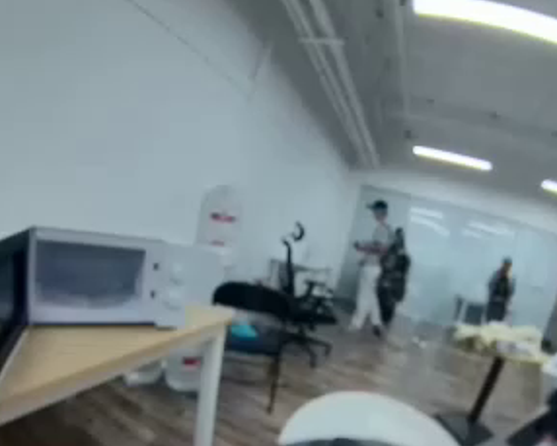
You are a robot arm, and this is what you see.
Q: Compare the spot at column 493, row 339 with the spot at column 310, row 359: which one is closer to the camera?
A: spot at column 493, row 339
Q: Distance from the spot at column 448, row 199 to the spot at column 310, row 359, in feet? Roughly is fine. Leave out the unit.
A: 14
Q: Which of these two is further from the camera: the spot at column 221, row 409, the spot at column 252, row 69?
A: spot at column 252, row 69
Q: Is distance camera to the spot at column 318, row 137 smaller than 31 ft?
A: yes
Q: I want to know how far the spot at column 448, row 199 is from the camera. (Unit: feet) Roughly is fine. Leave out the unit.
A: 16
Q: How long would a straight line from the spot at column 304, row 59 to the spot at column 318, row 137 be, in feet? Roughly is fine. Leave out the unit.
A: 4
